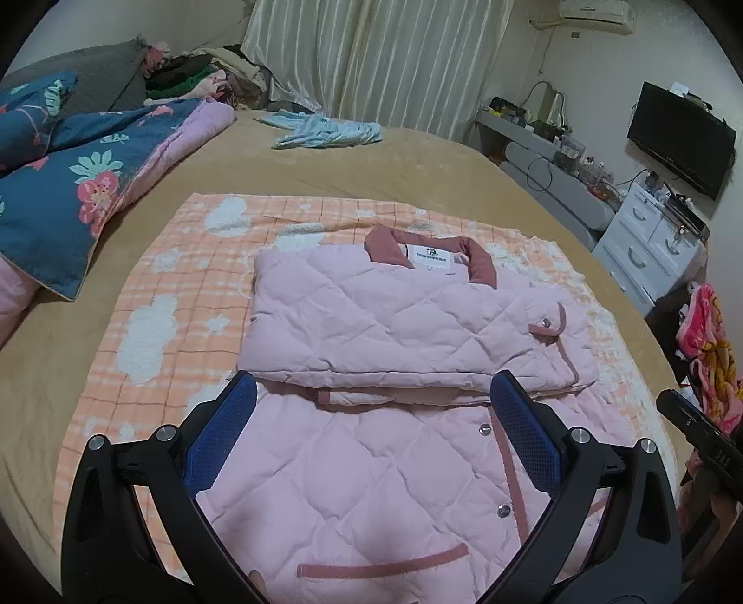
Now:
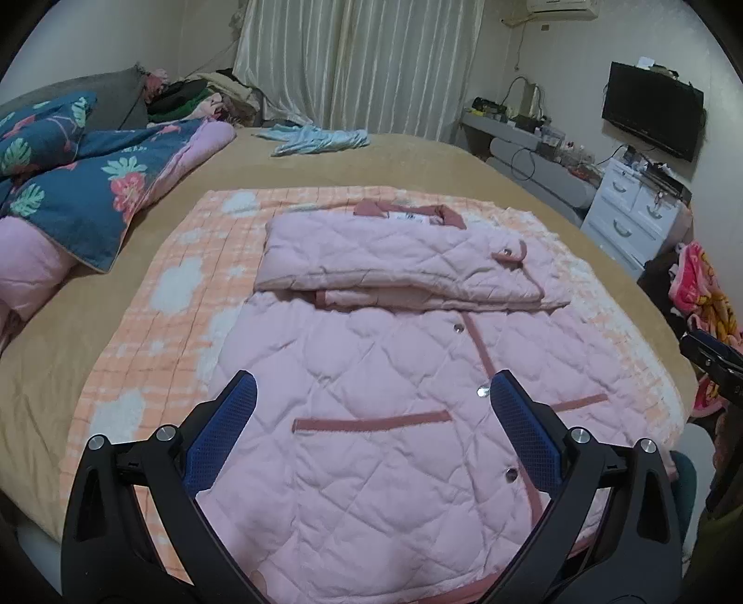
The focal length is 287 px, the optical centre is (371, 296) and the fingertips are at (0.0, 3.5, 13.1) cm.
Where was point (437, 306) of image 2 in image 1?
[465, 403]
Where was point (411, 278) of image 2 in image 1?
[442, 380]
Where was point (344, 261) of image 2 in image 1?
[356, 354]
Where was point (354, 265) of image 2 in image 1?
[369, 362]
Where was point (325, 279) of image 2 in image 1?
[331, 378]
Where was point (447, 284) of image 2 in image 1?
[481, 380]
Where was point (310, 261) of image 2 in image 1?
[310, 346]
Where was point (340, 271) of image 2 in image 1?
[351, 370]
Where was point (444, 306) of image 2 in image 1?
[472, 402]
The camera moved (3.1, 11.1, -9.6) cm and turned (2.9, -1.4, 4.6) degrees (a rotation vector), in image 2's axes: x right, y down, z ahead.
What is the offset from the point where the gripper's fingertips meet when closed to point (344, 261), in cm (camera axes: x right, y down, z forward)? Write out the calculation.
In image 1: (356, 354)
Lens distortion: small
Corrected for the turn = (356, 354) rotated by (-2.9, 1.4, -4.6) degrees = (368, 370)
Parallax in y = 370 - 261 = 109 px
Pixels from centre = 370 - 296 = 74 px
Depth = (focal length × move down - pixels from centre × move ahead) / parallax = (287 × 11.1 - 74 × (-9.6)) / 109 = (3185.7 - (-710.4)) / 109 = 3896.1 / 109 = 35.7 cm
Right of the camera = (x - centre x) × depth / focal length = (344 - 371) × 35.7 / 287 = -3.4 cm
Down from the camera = (y - centre y) × depth / focal length = (261 - 296) × 35.7 / 287 = -4.4 cm
Offset = (right, down, depth) - fingertips = (-3.4, -4.4, 35.7) - (0.0, 3.5, 13.1) = (-3.4, -7.9, 22.6) cm
If I closed now, would that point be between the fingertips? no
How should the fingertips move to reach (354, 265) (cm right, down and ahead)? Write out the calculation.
In image 1: (369, 362)
Lens distortion: small
Corrected for the turn = (369, 362) rotated by (-2.9, 1.4, -4.6) degrees = (382, 377)
Parallax in y = 377 - 265 = 112 px
Pixels from centre = 377 - 296 = 81 px
Depth = (focal length × move down - pixels from centre × move ahead) / parallax = (287 × 11.1 - 81 × (-9.6)) / 112 = (3185.7 - (-777.6)) / 112 = 3963.3 / 112 = 35.4 cm
Right of the camera = (x - centre x) × depth / focal length = (354 - 371) × 35.4 / 287 = -2.1 cm
Down from the camera = (y - centre y) × depth / focal length = (265 - 296) × 35.4 / 287 = -3.8 cm
Offset = (right, down, depth) - fingertips = (-2.1, -3.8, 35.4) - (0.0, 3.5, 13.1) = (-2.1, -7.3, 22.3) cm
If I closed now, would that point be between the fingertips? no
